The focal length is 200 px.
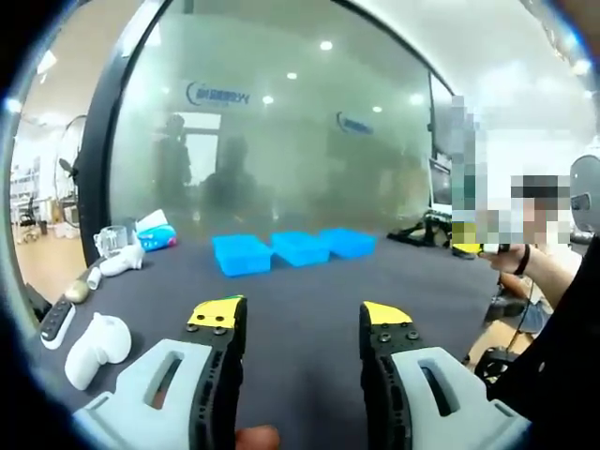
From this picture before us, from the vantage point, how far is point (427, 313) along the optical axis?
27.8cm

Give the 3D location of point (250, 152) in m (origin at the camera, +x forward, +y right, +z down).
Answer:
(0.668, -0.200, -0.233)

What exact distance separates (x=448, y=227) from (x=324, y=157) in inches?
24.43

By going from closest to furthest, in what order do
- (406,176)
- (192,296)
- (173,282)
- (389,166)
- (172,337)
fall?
(172,337), (192,296), (173,282), (389,166), (406,176)

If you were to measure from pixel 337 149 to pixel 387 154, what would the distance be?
0.355 m

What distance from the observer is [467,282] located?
14.75 inches

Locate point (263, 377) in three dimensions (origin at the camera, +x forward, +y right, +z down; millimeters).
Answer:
(159, -46, 172)

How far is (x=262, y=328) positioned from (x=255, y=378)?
0.305 ft

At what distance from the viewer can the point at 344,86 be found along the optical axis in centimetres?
80.5

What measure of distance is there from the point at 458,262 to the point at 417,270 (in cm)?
21.4

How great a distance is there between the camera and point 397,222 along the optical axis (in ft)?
3.731

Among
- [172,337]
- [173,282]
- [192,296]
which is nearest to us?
[172,337]

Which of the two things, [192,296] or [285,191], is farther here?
[285,191]

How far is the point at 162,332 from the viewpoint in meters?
0.185

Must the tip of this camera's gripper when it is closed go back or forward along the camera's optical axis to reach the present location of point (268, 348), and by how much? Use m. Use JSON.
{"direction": "forward", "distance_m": 0.085}

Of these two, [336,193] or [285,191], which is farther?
[336,193]

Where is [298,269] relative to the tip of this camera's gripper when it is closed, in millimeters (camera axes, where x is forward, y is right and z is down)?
(356, -17, 78)

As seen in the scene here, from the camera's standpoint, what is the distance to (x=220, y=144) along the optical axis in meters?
0.610

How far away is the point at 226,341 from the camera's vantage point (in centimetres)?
6.2

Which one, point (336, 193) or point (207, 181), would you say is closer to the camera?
point (207, 181)

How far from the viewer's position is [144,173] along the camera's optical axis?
0.493 meters

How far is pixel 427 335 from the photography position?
0.726 feet

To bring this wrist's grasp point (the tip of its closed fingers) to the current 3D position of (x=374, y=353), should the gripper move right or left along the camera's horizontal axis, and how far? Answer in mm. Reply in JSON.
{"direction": "right", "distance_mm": 28}

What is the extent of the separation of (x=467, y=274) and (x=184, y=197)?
3.054 feet

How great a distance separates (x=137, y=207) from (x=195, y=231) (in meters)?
0.240

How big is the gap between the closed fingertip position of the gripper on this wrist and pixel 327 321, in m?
0.192

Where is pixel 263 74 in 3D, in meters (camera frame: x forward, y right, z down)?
(0.624, -0.168, -0.563)
